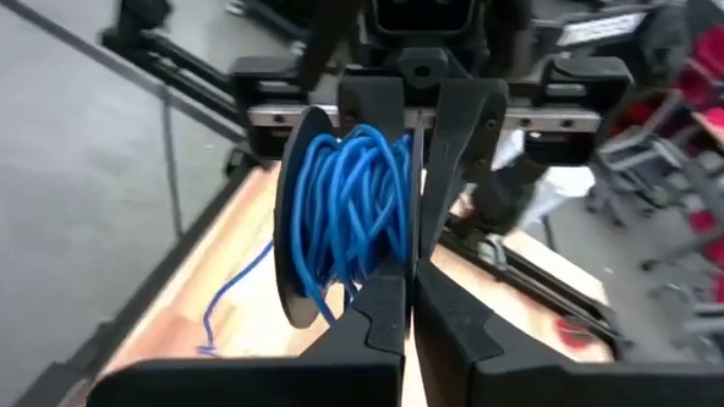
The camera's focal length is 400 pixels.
The camera's distance to point x=184, y=28 comes out to 200.9 cm.
As the crow flies, point x=82, y=241 to point x=252, y=207 is 90.7 cm.
The estimated distance from point x=621, y=293 to point x=34, y=180 is 317.2 cm.
